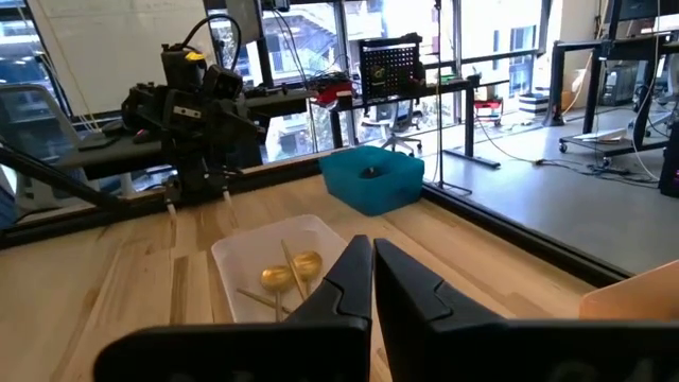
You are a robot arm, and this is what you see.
**Question:** Give me the depth of point (615, 254). I need it in m. Round it. Tell me briefly.
**Answer:** Maybe 1.8 metres.

**Question:** Tell me the distance between point (642, 169) and point (491, 134). I need it in m. Round it. Tell me briefly.
**Answer:** About 1.5 metres apart.

**Question:** Checking: how far is point (484, 110) from my camera right now? I need it in m. Round it. Tell me briefly.
**Answer:** It's roughly 4.1 metres from the lens.

